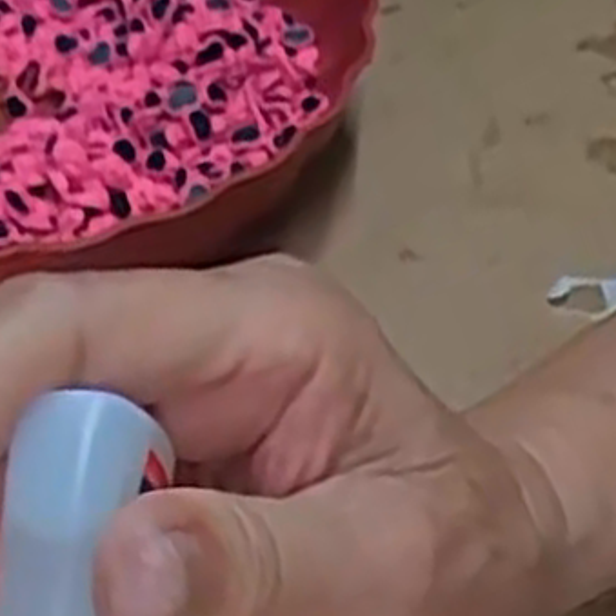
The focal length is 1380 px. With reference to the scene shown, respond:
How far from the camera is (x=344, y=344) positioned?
205 millimetres

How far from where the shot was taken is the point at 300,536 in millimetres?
191

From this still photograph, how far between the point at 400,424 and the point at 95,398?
0.05 metres

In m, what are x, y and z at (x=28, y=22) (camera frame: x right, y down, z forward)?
(-0.111, -0.112, 0.556)

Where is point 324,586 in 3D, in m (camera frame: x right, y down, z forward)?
(0.002, 0.039, 0.193)

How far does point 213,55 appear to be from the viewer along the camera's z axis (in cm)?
50.3

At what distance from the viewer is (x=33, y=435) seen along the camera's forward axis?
179mm

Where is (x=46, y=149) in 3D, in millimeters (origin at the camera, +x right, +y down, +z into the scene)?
(-91, -54, 481)

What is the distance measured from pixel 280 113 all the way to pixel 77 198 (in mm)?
77

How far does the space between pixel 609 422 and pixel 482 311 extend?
0.532 ft

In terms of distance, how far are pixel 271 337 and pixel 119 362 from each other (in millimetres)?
23

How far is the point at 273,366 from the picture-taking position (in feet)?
0.65

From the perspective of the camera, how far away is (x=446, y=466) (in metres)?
0.22

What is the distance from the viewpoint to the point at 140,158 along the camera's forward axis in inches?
18.56

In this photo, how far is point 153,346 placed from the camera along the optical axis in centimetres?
18.9

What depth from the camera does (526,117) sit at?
518mm

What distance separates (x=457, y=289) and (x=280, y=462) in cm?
25.2
